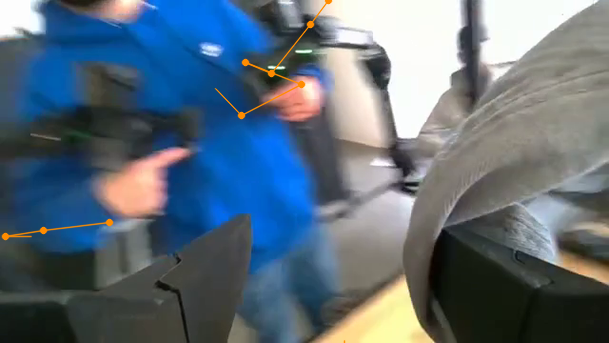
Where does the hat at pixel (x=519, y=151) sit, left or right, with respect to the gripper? Right, that's it.
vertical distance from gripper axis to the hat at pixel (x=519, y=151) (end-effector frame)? Just 3.2 cm up.
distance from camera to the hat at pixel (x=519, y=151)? It's roughly 8.2 cm from the lens.
